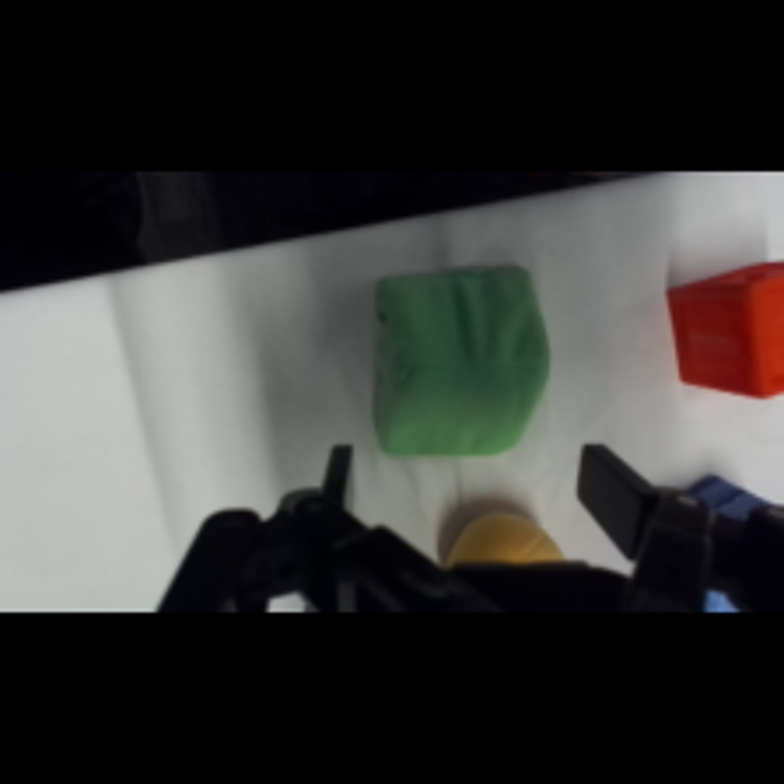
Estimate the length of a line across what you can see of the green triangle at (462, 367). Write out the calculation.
Real span: about 9.1 cm
Edge pixels: (462, 271), (462, 453)
Apparent span = 453 - 271 = 182 px
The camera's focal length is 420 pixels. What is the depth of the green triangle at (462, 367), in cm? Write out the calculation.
Depth = focal length * real span / apparent span = 420 * 9.1 / 182 = 21.0 cm
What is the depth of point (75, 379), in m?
0.222
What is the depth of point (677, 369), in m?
0.246
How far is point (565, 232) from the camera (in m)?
0.228
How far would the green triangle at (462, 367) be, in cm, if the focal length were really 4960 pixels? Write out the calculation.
Depth = focal length * real span / apparent span = 4960 * 9.1 / 182 = 248.0 cm
